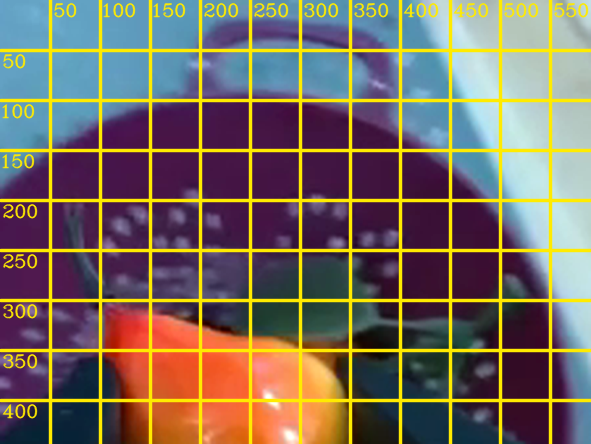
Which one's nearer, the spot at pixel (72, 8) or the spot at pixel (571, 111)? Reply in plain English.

It looks like the spot at pixel (72, 8) is nearer.

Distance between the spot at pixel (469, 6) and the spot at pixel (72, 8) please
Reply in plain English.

~22.5 cm

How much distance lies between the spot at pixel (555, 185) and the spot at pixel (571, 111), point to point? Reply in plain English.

~4.1 cm

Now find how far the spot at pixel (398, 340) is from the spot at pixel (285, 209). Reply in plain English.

Approximately 4.8 cm.

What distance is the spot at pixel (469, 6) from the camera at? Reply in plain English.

The spot at pixel (469, 6) sits about 46.7 cm away.

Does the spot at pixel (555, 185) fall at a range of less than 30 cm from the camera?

Nope.

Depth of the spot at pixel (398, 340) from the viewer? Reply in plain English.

I'd say 20.8 cm.

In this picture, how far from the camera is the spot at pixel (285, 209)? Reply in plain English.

23.1 cm, roughly.

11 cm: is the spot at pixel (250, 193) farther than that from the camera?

Yep.

